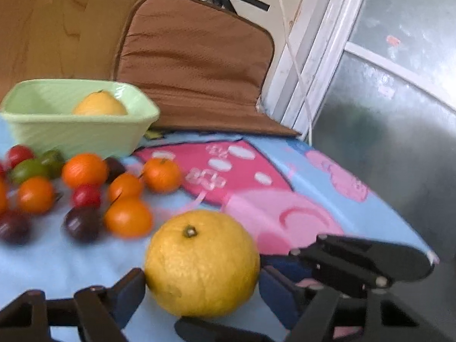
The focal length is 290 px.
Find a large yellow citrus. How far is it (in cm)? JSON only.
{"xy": [202, 264], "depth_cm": 13.6}
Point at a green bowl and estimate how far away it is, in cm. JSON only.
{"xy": [74, 135], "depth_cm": 24.9}
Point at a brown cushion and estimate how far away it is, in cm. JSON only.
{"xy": [200, 67], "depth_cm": 52.2}
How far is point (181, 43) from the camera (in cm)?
46.7
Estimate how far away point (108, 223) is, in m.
0.200
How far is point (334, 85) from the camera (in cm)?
57.9
